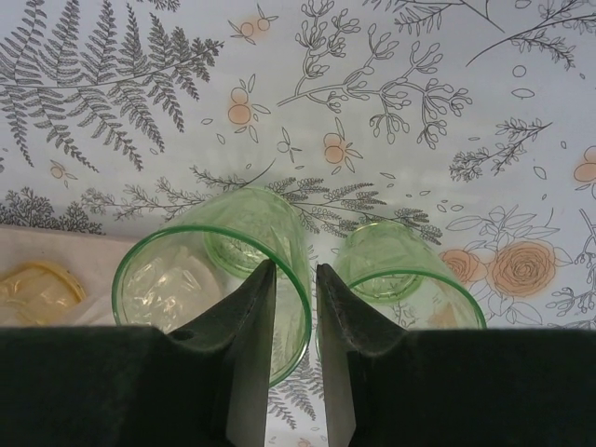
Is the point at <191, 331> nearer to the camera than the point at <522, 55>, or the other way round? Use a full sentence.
Measured from the camera, the closer of the point at <522, 55> and the point at <191, 331> is the point at <191, 331>.
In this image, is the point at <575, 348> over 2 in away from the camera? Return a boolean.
False
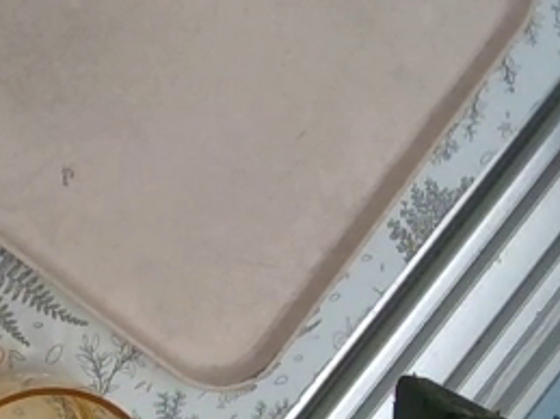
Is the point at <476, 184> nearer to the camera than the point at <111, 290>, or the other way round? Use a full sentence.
Measured from the camera, the closer of the point at <111, 290> and the point at <476, 184> is the point at <111, 290>.
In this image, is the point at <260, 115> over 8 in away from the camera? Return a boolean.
True
